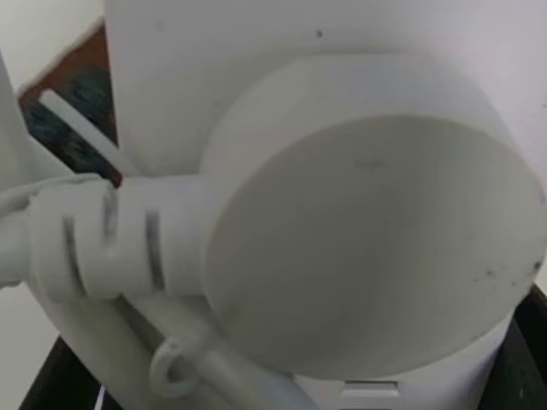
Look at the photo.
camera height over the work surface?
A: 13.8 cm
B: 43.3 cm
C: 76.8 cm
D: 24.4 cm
D: 24.4 cm
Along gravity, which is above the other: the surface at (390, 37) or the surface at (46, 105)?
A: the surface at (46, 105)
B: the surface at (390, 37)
B: the surface at (390, 37)
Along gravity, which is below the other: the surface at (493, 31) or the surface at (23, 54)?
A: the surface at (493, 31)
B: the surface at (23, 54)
B: the surface at (23, 54)
